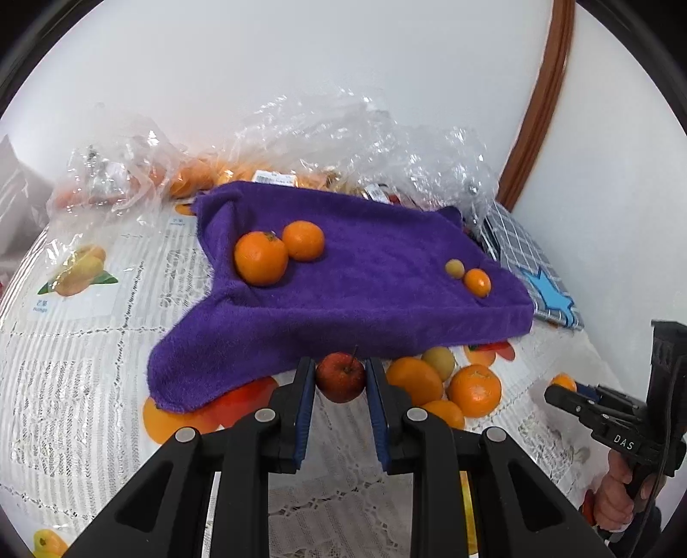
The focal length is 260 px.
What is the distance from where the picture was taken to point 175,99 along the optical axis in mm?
260

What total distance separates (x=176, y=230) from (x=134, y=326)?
128 mm

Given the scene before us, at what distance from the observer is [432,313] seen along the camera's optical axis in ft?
0.61

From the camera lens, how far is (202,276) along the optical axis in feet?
0.64

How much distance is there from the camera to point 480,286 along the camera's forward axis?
0.28 metres

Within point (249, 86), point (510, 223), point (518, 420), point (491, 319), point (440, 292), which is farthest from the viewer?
point (510, 223)

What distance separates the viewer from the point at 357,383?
0.353ft

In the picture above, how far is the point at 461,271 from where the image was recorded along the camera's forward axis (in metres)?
0.30

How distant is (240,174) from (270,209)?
0.300ft

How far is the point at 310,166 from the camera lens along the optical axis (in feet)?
1.17

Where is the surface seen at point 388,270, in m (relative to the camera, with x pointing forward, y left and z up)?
(0.277, -0.052, 0.029)

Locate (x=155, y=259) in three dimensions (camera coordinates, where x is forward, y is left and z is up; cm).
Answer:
(18.9, 16.2, 3.3)

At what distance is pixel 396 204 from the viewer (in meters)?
0.38

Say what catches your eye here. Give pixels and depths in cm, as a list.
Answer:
- purple towel [365,292]: 23.6 cm
- small red apple [341,377]: 10.7 cm
- pale fruit [438,360]: 17.2 cm
- small orange [477,281]: 28.4 cm
- yellowish fruit [454,268]: 30.1 cm

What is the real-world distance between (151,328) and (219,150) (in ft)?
0.97

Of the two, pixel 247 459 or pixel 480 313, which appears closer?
pixel 247 459

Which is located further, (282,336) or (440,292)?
(440,292)

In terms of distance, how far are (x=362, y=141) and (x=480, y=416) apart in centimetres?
41.7
